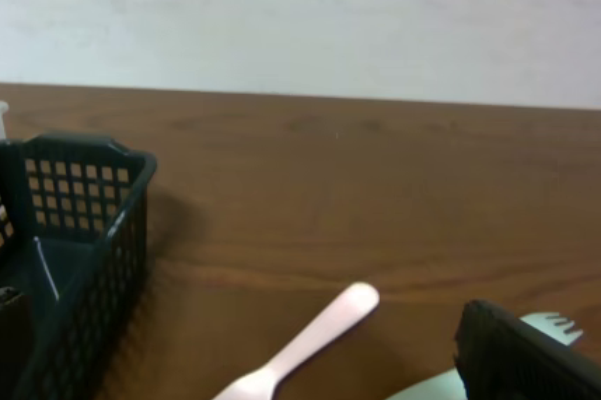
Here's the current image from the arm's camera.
If the white fork at 252,397 were picked up and set down at the black basket at 28,221, it would have traveled across the image to the left.
Toward the white fork at 252,397, the black basket at 28,221 must move in the image in this vertical direction: down.
